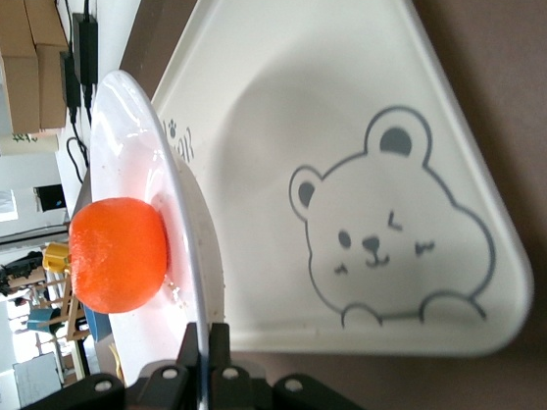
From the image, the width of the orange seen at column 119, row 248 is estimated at 57 millimeters.
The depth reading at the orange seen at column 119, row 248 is 224 millimeters.
